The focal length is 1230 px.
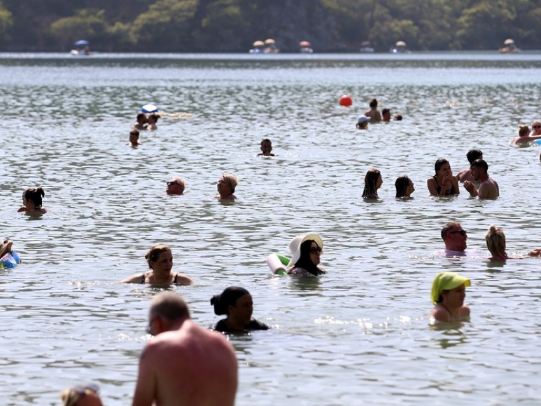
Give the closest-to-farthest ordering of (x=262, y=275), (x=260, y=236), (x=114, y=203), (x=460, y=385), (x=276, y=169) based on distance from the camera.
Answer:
(x=460, y=385) < (x=262, y=275) < (x=260, y=236) < (x=114, y=203) < (x=276, y=169)

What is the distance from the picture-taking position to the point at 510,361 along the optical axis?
16411mm

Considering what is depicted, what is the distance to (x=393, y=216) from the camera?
30477 mm

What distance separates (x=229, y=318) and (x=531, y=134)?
36.2 metres

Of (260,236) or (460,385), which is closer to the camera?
(460,385)

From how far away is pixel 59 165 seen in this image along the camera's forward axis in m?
43.3

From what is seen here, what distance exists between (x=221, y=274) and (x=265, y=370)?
261 inches

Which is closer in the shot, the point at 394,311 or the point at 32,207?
the point at 394,311

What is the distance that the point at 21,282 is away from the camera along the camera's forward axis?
21.7 meters

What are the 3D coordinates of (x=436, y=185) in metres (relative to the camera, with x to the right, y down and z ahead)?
(4.52, -0.48, 33.94)

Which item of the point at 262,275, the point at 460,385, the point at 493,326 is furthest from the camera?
the point at 262,275

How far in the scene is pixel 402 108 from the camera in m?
79.2

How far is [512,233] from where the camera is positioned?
90.4ft

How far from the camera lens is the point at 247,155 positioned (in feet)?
156

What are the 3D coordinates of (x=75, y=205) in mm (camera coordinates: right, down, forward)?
(-5134, 75, 32394)

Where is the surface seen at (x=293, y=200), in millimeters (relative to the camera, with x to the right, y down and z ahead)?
(623, -78, 33797)

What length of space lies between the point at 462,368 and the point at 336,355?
174cm

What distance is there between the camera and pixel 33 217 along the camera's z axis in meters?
30.1

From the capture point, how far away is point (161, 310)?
10675 mm

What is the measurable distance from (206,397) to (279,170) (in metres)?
31.0

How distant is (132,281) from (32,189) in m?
9.50

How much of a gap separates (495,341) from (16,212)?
16604mm

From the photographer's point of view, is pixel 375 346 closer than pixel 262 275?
Yes
